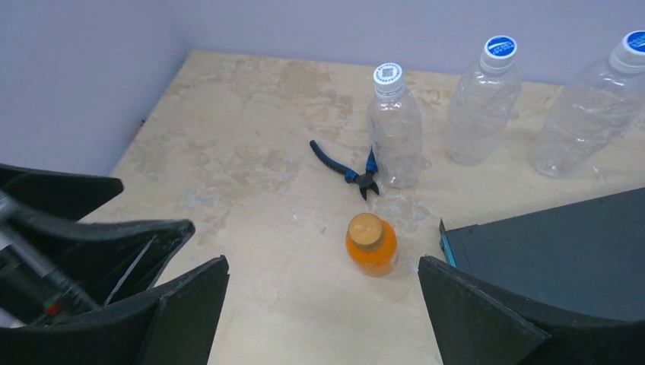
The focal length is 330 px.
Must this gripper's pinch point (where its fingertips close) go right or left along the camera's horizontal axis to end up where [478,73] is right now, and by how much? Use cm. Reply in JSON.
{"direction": "right", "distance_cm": 16.3}

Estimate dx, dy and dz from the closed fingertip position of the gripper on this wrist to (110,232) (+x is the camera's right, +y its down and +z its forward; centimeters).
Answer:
(-11.9, -1.0, 3.6)

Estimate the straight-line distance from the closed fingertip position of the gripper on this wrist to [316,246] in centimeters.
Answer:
35.5

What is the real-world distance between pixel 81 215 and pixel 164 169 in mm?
398

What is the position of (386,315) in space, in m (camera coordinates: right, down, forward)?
(0.076, 0.169, 0.433)

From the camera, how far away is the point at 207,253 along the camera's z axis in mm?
536

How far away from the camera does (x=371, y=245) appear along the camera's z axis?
36.1 centimetres

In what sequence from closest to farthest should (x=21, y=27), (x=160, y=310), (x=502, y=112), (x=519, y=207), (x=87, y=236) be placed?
(x=160, y=310) → (x=87, y=236) → (x=502, y=112) → (x=519, y=207) → (x=21, y=27)

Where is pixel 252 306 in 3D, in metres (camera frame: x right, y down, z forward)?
(-0.111, 0.176, 0.480)

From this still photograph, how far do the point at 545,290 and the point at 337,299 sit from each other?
0.823 feet

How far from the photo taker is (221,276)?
13.5 cm

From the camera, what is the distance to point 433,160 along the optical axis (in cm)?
51.2

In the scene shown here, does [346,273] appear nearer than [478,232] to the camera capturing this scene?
No

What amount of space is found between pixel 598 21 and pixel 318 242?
1.562ft

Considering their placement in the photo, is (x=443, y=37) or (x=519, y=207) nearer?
(x=519, y=207)

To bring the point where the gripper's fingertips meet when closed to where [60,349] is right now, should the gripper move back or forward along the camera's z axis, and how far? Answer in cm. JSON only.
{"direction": "back", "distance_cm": 9.3}

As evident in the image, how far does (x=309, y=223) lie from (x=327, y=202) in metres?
0.042

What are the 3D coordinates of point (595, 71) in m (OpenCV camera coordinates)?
(0.267, -0.115, 0.325)

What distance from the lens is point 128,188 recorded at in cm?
64.1

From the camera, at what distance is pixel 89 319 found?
75mm

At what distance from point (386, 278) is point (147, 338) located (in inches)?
15.90

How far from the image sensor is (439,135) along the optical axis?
0.529m

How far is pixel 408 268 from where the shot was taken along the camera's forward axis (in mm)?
452

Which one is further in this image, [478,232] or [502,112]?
[478,232]

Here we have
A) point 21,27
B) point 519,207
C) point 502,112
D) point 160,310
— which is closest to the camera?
point 160,310

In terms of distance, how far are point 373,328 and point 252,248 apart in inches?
8.59

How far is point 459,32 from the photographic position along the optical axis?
1.657ft
